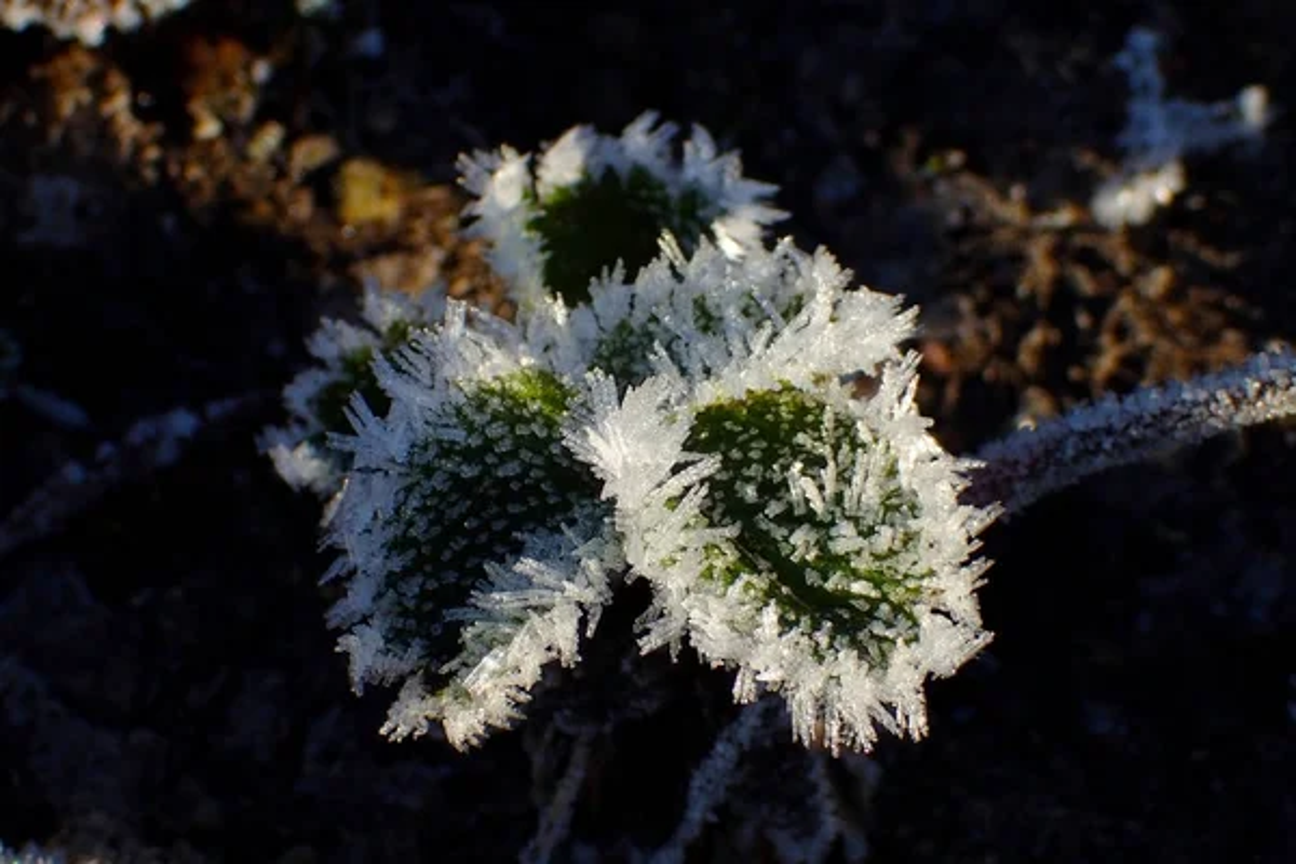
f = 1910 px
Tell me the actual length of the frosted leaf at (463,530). 21 mm
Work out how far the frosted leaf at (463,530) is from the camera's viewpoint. 93 mm
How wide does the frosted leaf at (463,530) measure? 14 mm
